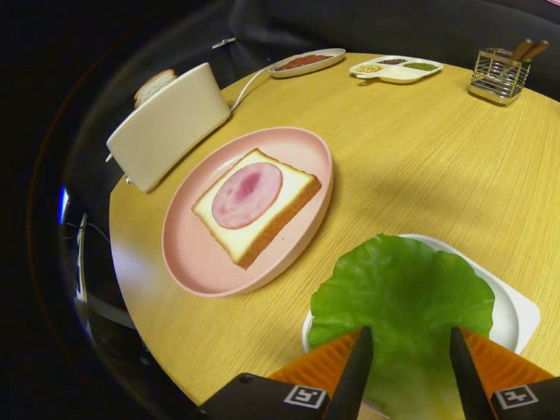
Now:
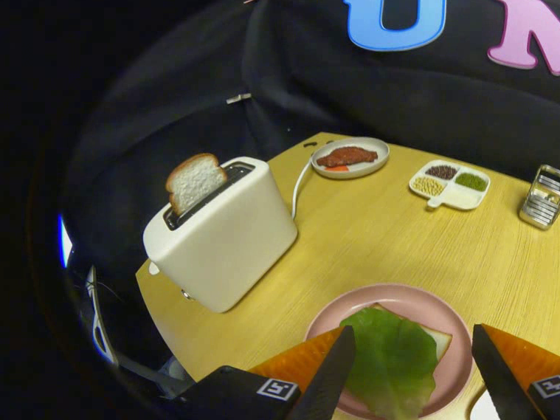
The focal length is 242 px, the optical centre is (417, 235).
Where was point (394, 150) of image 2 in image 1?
[351, 55]
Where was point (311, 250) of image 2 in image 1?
[236, 131]
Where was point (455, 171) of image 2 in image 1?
[405, 61]
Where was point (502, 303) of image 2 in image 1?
[410, 160]
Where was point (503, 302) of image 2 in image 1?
[413, 159]
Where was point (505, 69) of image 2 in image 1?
out of view
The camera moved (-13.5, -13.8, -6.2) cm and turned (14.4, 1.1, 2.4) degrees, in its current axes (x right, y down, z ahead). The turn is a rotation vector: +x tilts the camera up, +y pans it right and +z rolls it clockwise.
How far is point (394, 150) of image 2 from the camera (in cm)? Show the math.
Same point in image 1: (351, 55)
Lens distortion: too large to triangulate
Depth ≈ 63.5 cm
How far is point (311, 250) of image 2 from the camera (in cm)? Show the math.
Same point in image 1: (236, 131)
Lens distortion: too large to triangulate
Depth ≈ 37.4 cm
